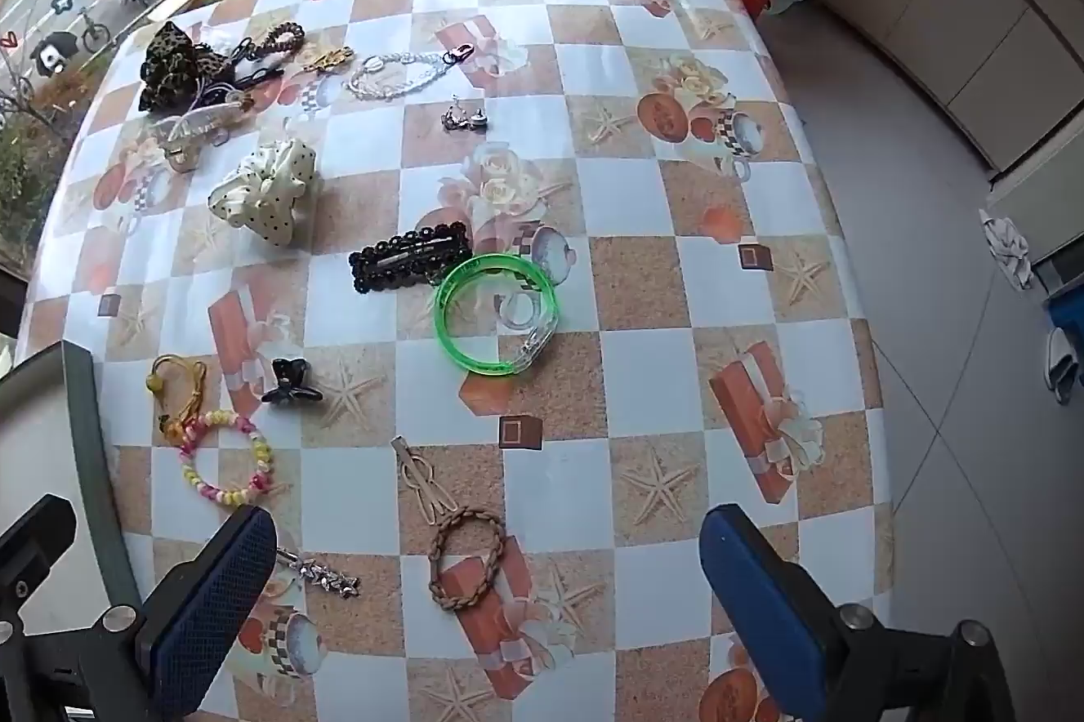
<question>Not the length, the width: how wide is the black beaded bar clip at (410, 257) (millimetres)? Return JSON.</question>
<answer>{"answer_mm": 34}</answer>
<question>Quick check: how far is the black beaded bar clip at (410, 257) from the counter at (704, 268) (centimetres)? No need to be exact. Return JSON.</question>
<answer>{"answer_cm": 20}</answer>
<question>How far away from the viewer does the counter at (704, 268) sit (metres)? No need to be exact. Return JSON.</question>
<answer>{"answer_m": 0.32}</answer>
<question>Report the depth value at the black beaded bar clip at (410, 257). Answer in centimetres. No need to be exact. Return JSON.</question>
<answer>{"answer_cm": 32}</answer>
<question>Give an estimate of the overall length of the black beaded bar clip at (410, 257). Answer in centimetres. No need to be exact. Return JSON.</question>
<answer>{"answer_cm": 8}</answer>
